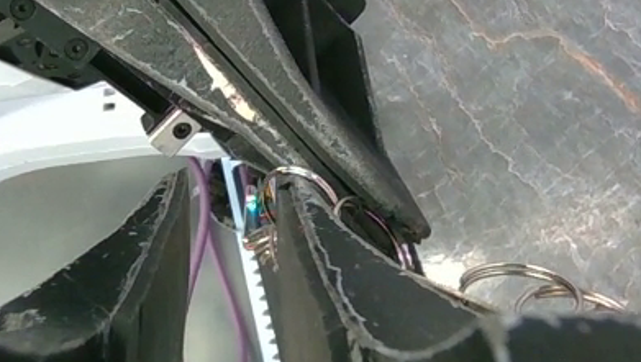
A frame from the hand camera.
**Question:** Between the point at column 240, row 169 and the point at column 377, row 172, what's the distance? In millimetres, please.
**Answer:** Close to 436 millimeters.

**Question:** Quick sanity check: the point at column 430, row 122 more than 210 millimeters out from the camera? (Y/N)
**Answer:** Y

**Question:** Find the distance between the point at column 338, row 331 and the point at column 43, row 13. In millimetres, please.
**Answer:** It's about 135 millimeters.

